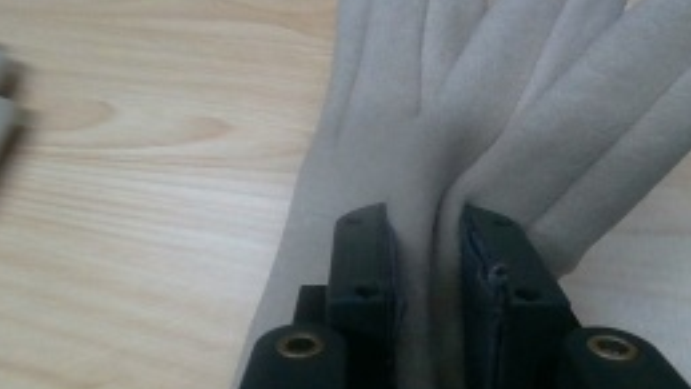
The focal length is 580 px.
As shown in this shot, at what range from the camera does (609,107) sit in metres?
0.105

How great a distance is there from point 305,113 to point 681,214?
4.83 inches

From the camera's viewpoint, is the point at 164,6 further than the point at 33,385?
Yes

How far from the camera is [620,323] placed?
0.147 meters

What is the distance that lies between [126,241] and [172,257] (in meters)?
0.019

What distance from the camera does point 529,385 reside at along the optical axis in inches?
2.91

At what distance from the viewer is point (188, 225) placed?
0.189m

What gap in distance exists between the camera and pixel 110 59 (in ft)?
0.786

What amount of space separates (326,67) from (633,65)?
0.415 ft

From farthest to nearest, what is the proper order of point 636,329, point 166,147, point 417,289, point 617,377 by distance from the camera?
point 166,147 > point 636,329 > point 417,289 > point 617,377

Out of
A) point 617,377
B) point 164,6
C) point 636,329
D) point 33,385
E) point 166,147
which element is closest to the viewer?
point 617,377

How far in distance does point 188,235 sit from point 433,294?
110 mm

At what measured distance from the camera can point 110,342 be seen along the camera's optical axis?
17.2cm

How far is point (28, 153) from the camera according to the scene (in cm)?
22.1

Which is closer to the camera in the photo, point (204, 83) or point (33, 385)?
point (33, 385)

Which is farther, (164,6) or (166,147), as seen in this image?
(164,6)

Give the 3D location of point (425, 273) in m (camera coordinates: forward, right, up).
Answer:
(0.099, 0.014, -0.014)

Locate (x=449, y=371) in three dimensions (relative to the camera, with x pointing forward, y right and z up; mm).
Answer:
(91, 17, -29)

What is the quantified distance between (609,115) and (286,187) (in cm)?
10.9

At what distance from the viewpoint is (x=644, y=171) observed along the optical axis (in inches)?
4.00

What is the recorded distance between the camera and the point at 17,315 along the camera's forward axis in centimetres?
18.3

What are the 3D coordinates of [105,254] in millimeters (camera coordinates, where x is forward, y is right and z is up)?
(190, -78, -20)

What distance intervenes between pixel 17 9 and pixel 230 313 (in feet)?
0.633
